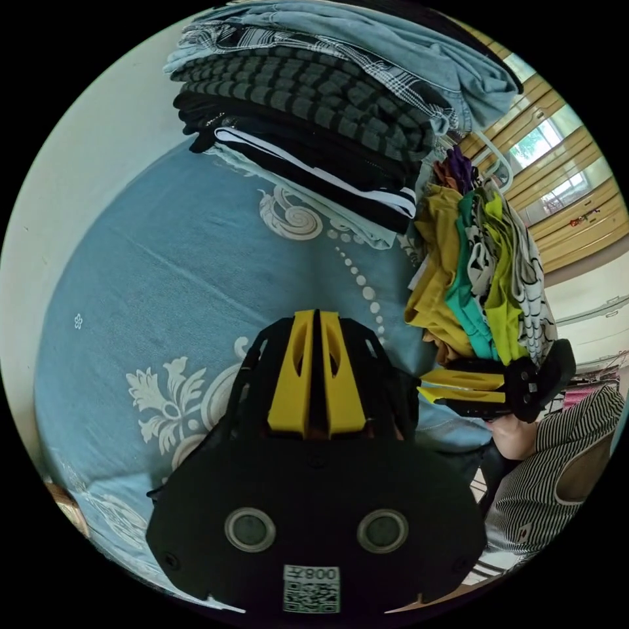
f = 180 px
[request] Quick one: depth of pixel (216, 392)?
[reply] roughly 208 mm
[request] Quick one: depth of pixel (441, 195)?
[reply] roughly 324 mm
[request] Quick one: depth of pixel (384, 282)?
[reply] roughly 308 mm
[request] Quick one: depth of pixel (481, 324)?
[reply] roughly 211 mm
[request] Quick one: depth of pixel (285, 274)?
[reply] roughly 264 mm
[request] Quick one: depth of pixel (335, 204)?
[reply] roughly 279 mm
